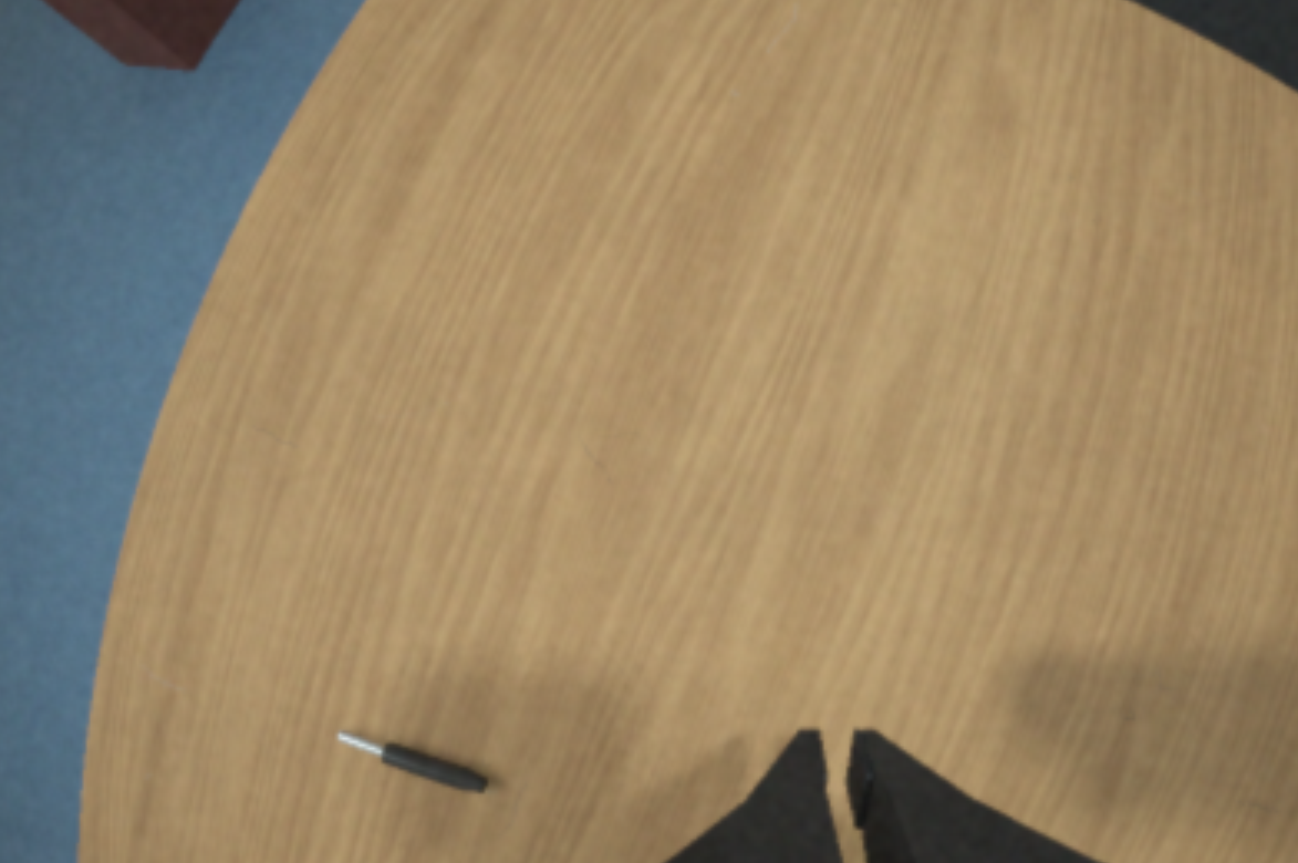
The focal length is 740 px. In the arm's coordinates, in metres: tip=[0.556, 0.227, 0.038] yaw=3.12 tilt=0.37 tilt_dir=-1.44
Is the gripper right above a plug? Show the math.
Plug: pixel (419, 765)
Going straight down, the gripper lands at: (812, 691)
Offset right in the image ≈ -0.114 m
Offset up in the image ≈ -0.031 m
Image right, in the arm's axes = (cos(yaw), sin(yaw)) = (cos(3.12), sin(3.12)) = (-1.000, 0.022)
Image up, in the arm's axes = (-sin(yaw), cos(yaw)) = (-0.022, -1.000)
Move = offset right × image right + offset up × image up = -0.114 × (-1.000, 0.022) + (-0.031) × (-0.022, -1.000) = (0.115, 0.028) m
Goal = tip + move = (0.556, 0.227) + (0.115, 0.028) = (0.671, 0.255) m
Length of the move = √(0.115² + 0.028²) = 0.118 m
Lined up (within 0.02 m)? 0.118 ≥ 0.02, so no
